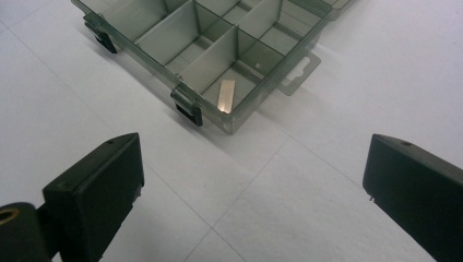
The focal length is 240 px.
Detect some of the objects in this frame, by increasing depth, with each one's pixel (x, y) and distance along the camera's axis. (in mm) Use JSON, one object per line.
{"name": "clear plastic compartment box", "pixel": [218, 60], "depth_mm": 196}
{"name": "small copper metal strip", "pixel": [226, 92], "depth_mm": 201}

